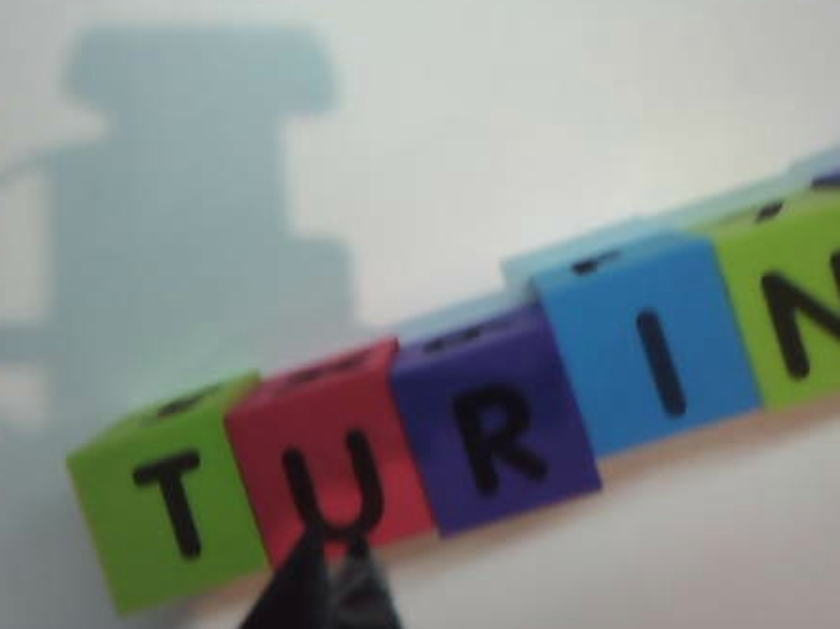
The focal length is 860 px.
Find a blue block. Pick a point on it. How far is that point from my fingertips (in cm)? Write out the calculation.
Where the fingertips would meet: at (332, 563), depth ≈ 9.5 cm
Blue block: at (641, 319), depth ≈ 24.9 cm
Forward = object depth − fingertip depth = 24.9 − 9.5 = 15.4 cm
Right of the fingertips ≈ 7.4 cm
Down from the fingertips ≈ -0.9 cm
Straight-line distance = √(forward² + right² + down²) = √(15.4² + 7.4² + (-0.9)²) = 17.1 cm
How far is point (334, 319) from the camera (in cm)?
30.6
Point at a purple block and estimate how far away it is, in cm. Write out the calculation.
Pixel: (499, 442)
Edge pixels: (412, 447), (571, 395)
Apparent size = √((571 − 412)² + (447 − 395)²) = 167 px
Real size ≈ 4.9 cm
Depth = focal length × real size / apparent size = 860 × 4.9 / 167 = 25.2 cm
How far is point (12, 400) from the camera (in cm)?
31.5
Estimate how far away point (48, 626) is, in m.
0.317
